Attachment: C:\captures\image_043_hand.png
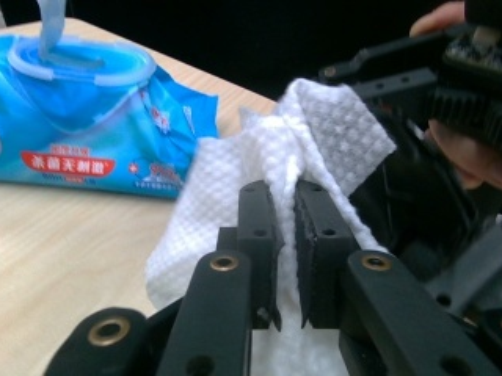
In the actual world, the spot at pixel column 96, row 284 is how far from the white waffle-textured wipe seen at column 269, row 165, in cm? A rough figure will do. 17
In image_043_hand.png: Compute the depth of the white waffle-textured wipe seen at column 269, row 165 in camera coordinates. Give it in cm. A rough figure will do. 10
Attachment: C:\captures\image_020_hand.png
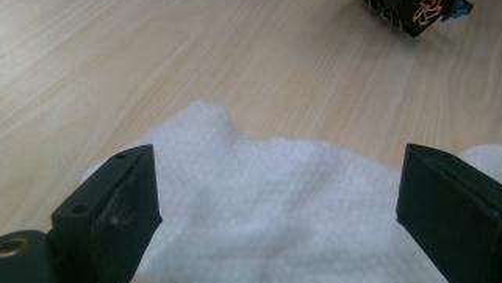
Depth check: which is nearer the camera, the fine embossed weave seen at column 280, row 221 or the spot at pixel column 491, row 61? fine embossed weave seen at column 280, row 221
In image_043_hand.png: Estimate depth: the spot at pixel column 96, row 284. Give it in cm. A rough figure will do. 21
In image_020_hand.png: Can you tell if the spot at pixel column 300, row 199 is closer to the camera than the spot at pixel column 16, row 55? yes
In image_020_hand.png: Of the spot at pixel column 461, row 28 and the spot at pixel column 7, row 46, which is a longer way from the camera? spot at pixel column 461, row 28
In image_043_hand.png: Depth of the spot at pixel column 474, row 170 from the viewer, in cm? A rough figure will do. 14
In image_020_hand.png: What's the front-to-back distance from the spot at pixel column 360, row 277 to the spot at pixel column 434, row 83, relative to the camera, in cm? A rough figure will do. 7
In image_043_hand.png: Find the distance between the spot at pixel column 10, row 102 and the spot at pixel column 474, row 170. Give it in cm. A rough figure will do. 27
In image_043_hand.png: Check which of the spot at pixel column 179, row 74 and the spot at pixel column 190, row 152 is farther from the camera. spot at pixel column 179, row 74
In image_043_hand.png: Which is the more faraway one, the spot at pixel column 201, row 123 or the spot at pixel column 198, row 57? spot at pixel column 198, row 57
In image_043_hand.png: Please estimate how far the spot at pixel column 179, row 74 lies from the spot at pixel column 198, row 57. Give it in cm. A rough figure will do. 66
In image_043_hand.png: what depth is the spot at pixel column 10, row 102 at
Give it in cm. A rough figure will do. 22
